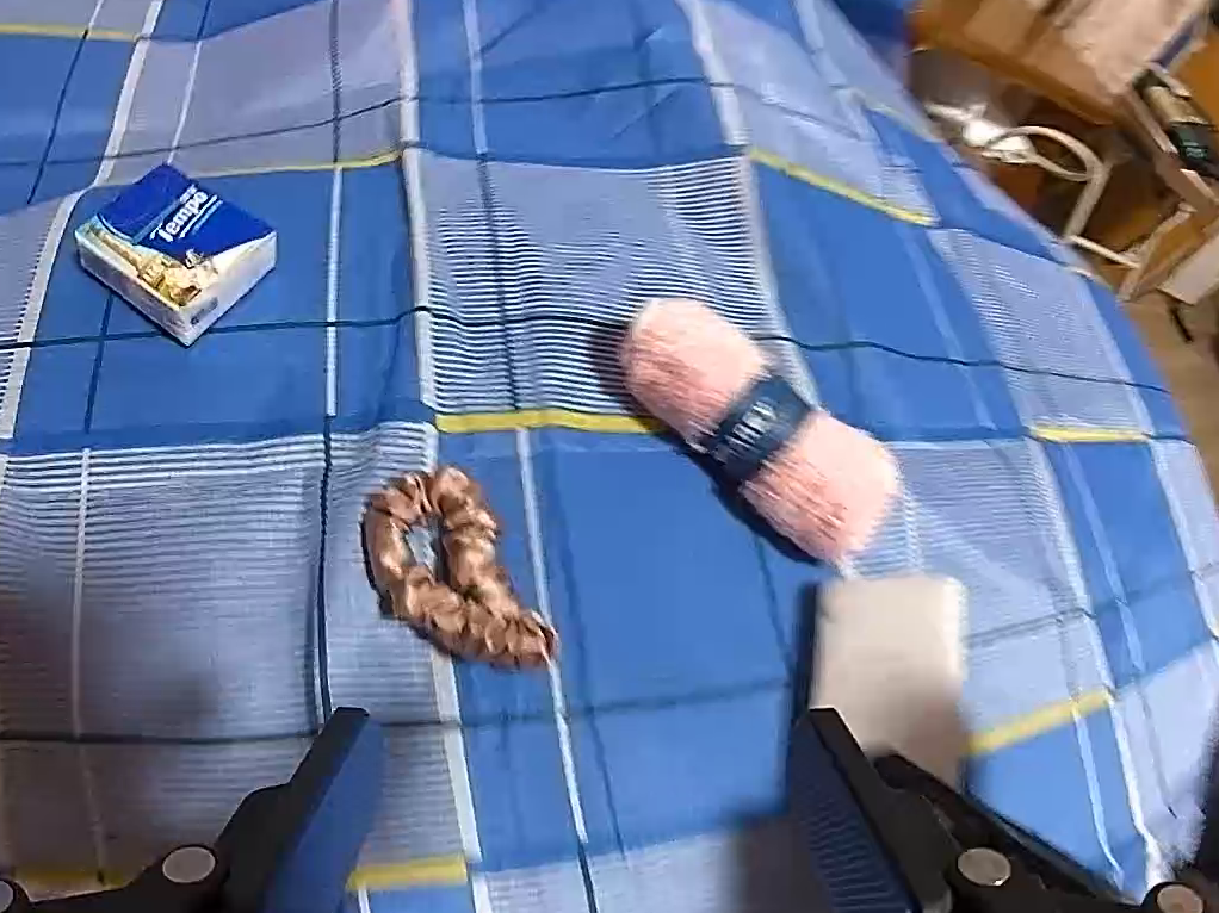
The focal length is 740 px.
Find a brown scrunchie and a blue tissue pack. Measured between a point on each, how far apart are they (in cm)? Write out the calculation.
Brown scrunchie: pixel (451, 565), depth ≈ 23.7 cm
Blue tissue pack: pixel (177, 248), depth ≈ 23.2 cm
Difference in the image plane ≈ 16.1 cm
Depth difference = 23.7 − 23.2 = 0.5 cm
Total distance = √(difference in the image plane² + depth difference²) = √(16.1² + 0.5²) = 16.1 cm
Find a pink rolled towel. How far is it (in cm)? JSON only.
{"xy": [754, 429], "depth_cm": 26.8}
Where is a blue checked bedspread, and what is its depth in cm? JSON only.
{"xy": [625, 84], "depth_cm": 34.5}
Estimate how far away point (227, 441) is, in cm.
24.0
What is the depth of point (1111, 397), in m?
0.425
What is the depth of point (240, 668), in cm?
21.2
